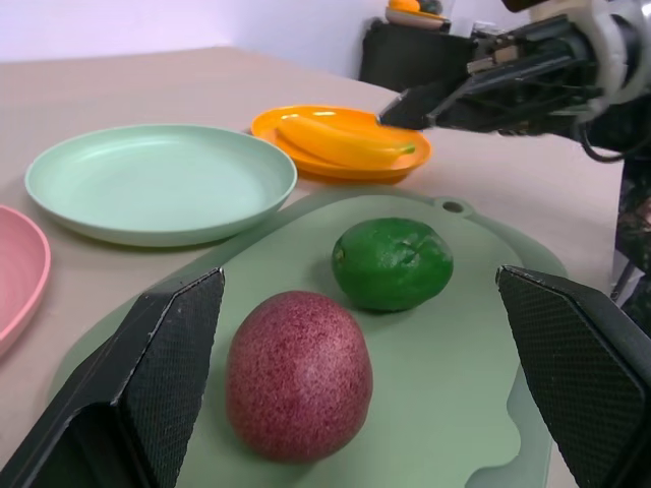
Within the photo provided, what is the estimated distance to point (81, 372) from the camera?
0.061m

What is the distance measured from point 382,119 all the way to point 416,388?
6.44 inches

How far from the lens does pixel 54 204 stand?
0.907 ft

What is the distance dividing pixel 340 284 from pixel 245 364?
0.292ft

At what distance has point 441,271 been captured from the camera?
0.213 metres

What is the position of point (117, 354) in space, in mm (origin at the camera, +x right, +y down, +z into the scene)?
(-33, 17, 63)

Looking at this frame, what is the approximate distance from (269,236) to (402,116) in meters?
0.120

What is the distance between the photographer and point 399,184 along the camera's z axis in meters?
0.382

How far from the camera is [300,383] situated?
13.0 cm

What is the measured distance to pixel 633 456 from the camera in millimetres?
61

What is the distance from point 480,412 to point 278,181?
0.746ft

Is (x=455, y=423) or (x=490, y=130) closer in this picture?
(x=455, y=423)

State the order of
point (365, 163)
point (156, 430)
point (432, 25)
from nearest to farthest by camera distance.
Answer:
point (156, 430) → point (365, 163) → point (432, 25)

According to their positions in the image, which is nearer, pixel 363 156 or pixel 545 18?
pixel 545 18

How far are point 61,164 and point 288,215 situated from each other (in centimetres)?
18.5

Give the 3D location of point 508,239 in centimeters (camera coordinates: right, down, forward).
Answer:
(14.2, -0.5, 31.2)

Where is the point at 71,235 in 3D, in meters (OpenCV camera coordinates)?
(-0.164, -0.007, 0.257)

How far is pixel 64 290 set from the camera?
0.717 ft

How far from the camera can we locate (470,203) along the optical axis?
36.2 cm

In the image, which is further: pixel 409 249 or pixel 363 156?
pixel 363 156

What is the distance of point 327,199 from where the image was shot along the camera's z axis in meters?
0.337

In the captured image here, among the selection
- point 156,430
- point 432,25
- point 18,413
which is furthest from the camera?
point 432,25

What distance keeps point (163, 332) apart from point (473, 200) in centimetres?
34.7
